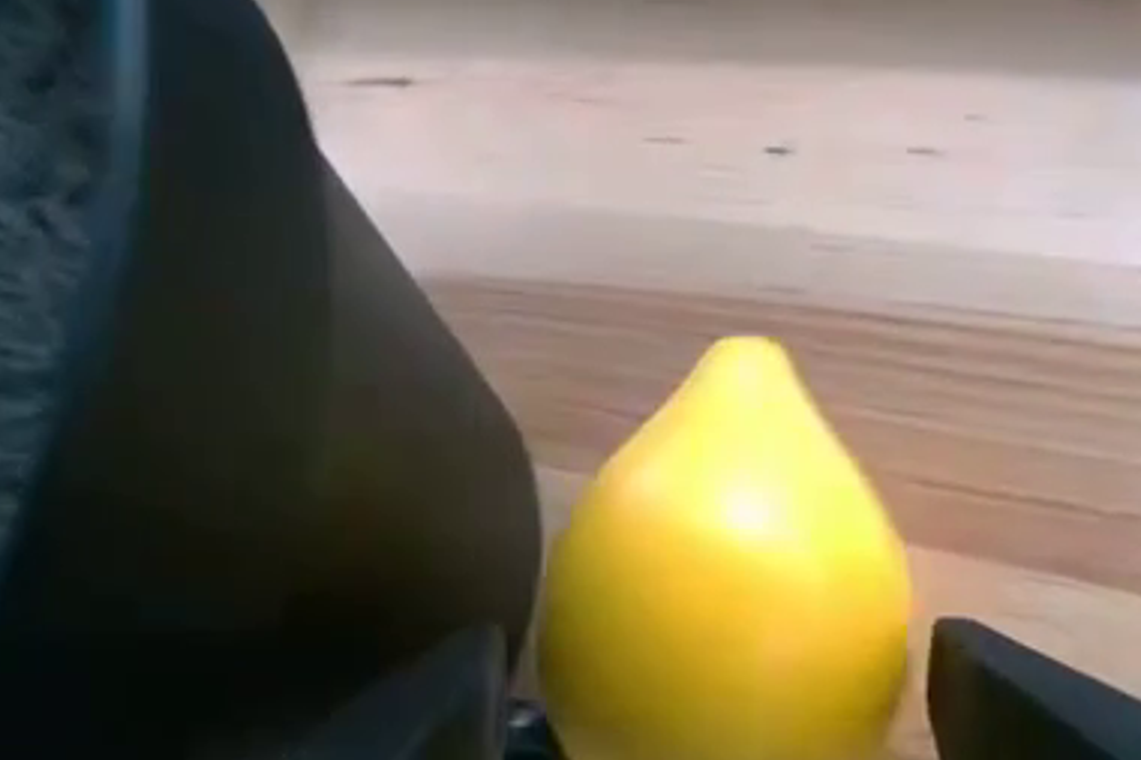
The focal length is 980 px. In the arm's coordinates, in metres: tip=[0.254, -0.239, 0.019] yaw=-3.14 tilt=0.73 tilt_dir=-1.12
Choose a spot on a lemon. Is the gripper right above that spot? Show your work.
Lemon: at (731, 614)
Where the gripper would land: (733, 660)
Error right in the picture ≈ 0.003 m
Error up in the picture ≈ 0.003 m
Picture right, in the arm's axes = (cos(yaw), sin(yaw)) = (cos(-3.14), sin(-3.14)) = (-1.000, -0.002)
Picture up, in the arm's axes = (-sin(yaw), cos(yaw)) = (0.002, -1.000)
Move = error right × picture right + error up × picture up = 0.003 × (-1.000, -0.002) + 0.003 × (0.002, -1.000) = (-0.003, -0.003) m
New position = tip + move = (0.254, -0.239) + (-0.003, -0.003) = (0.251, -0.242) m
Distance to move = √((-0.003)² + (-0.003)²) = 0.004 m
Lined up (within 0.02 m)? 0.004 < 0.02, so yes
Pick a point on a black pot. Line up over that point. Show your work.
Black pot: at (109, 467)
Where the gripper would land: (733, 660)
Error right in the picture ≈ -0.026 m
Error up in the picture ≈ 0.007 m
Picture right, in the arm's axes = (cos(yaw), sin(yaw)) = (cos(-3.14), sin(-3.14)) = (-1.000, -0.002)
Picture up, in the arm's axes = (-sin(yaw), cos(yaw)) = (0.002, -1.000)
Move = error right × picture right + error up × picture up = -0.026 × (-1.000, -0.002) + 0.007 × (0.002, -1.000) = (0.026, -0.007) m
New position = tip + move = (0.254, -0.239) + (0.026, -0.007) = (0.280, -0.246) m
Distance to move = √(0.026² + (-0.007)²) = 0.027 m
Lined up before moving (within 0.02 m)? 0.027 ≥ 0.02, so no
